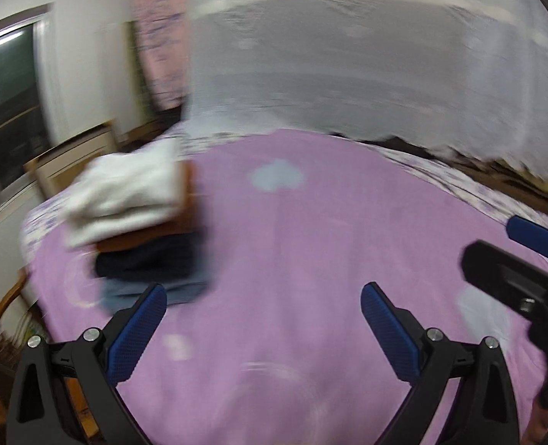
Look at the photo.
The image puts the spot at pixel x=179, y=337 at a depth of 10.5 inches.
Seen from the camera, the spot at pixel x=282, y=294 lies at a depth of 13.1 inches.
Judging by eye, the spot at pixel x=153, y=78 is 46.1 inches from the camera.
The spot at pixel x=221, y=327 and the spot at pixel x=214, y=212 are 10.8 inches apart.
